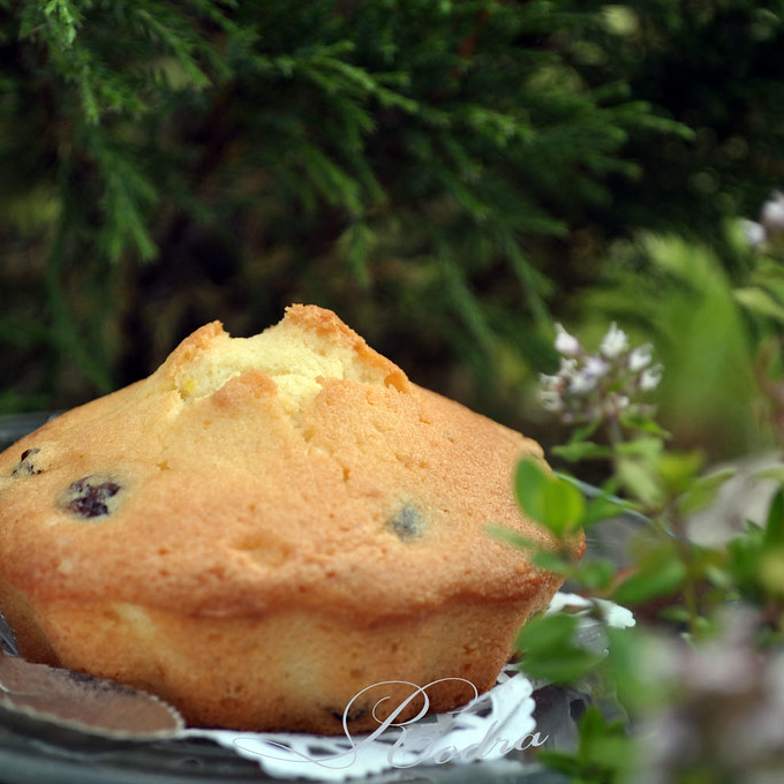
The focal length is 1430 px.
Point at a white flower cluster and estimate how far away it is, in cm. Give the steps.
Position in the image: (600, 378)
Opposite edges: (541, 390), (661, 366)
Span in the image = √((661 - 541)² + (390 - 366)²) = 122 px
Physical span ≈ 1.6 cm
Depth = focal length × physical span / span in the image = 1430 × 1.6 / 122 = 18.8 cm
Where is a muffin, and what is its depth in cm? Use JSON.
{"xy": [266, 536], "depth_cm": 19.5}
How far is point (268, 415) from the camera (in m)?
0.212
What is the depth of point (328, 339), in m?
0.233
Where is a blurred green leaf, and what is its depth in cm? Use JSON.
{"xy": [553, 649], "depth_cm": 15.3}
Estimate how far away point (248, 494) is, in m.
0.201
